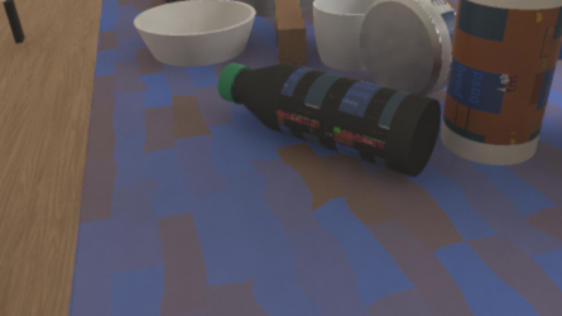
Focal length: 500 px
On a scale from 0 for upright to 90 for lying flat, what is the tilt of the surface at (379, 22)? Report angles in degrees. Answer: 0
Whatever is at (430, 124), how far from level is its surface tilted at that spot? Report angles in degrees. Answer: 90
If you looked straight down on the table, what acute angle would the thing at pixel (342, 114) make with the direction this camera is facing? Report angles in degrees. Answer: 52
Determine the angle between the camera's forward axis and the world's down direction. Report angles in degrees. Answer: 57
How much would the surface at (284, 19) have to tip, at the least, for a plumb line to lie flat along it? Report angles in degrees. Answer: 90
